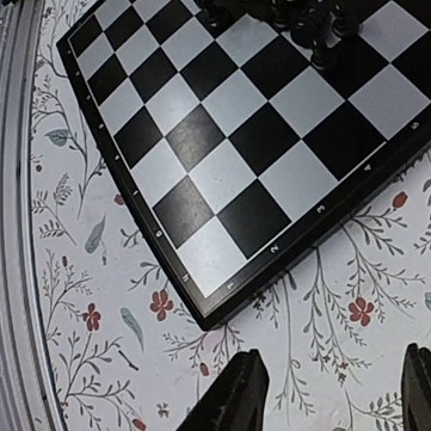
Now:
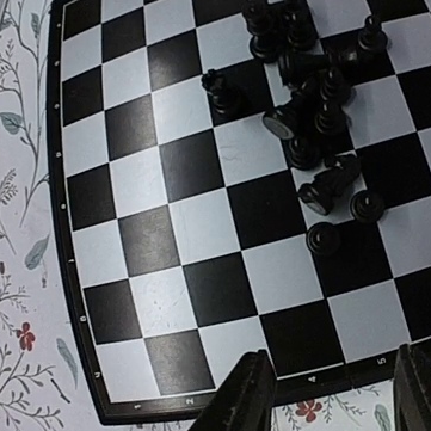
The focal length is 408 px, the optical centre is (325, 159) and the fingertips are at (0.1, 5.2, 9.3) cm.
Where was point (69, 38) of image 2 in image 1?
[82, 53]
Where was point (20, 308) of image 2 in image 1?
[85, 292]
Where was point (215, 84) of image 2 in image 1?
[203, 4]
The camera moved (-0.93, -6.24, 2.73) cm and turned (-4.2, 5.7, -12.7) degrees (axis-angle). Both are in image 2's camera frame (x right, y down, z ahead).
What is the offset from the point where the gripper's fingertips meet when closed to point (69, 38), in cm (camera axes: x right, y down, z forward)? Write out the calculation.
Same point in image 1: (82, 53)
Lens distortion: too large to triangulate
Depth ≈ 22.3 cm
Right of the camera ≈ -16.8 cm
Down from the camera ≈ -7.9 cm
Offset = (right, down, depth) - fingertips = (-16.8, -7.9, 22.3) - (0.1, 5.2, 9.3) = (-16.9, -13.1, 13.0) cm
Is that point where the fingertips would close? no
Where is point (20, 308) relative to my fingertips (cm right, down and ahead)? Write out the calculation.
Same point in image 1: (85, 292)
Lens distortion: too large to triangulate
Depth ≈ 20.0 cm
Right of the camera ≈ -19.7 cm
Down from the camera ≈ 9.6 cm
Offset = (right, down, depth) - fingertips = (-19.7, 9.6, 20.0) - (0.1, 5.2, 9.3) = (-19.8, 4.4, 10.7) cm
Is that point where the fingertips would close? no
